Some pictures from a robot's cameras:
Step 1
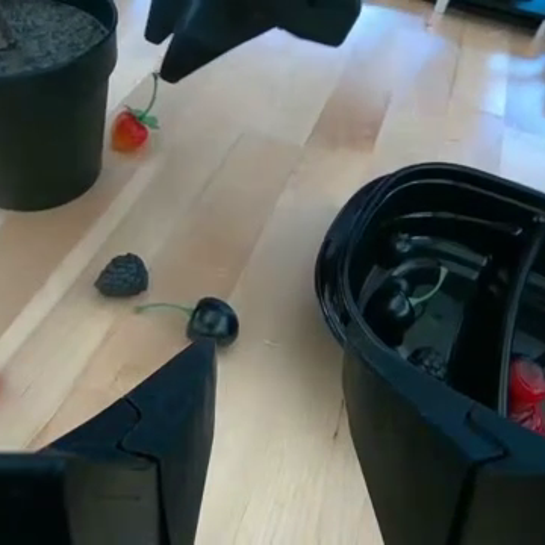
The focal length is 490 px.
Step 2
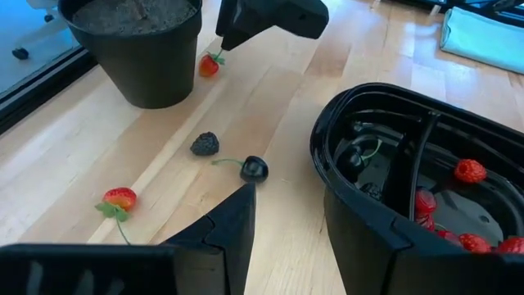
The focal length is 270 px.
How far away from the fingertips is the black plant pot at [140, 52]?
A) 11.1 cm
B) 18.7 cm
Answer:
B
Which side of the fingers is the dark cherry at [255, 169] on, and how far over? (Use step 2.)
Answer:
left: 1.9 cm
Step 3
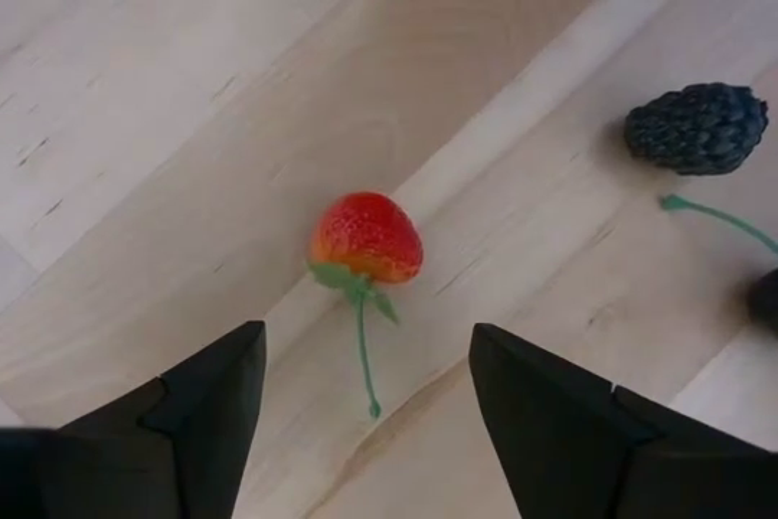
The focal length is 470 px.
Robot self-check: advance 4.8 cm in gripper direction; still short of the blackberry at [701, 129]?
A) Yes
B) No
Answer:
B
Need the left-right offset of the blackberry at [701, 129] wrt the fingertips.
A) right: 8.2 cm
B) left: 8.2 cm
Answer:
A
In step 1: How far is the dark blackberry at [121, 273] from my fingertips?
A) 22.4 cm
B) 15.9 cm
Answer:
B
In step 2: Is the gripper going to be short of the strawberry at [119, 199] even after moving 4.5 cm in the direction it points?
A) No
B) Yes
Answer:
B
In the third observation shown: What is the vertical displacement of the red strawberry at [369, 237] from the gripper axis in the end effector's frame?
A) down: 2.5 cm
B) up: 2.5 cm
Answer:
B
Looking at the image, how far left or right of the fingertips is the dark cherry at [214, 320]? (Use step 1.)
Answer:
left: 1.9 cm
